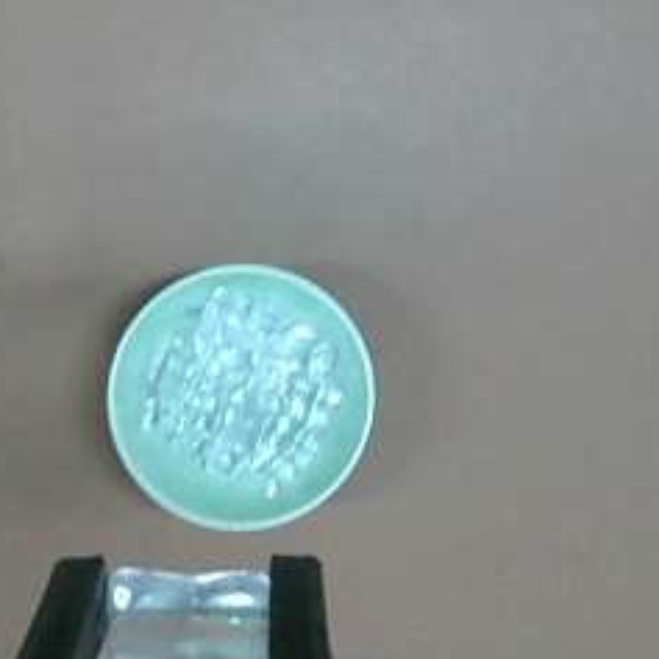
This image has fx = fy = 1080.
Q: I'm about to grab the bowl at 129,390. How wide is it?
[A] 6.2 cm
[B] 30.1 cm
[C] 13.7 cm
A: [C]
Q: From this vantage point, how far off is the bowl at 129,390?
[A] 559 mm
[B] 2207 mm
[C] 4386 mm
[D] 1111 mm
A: [A]
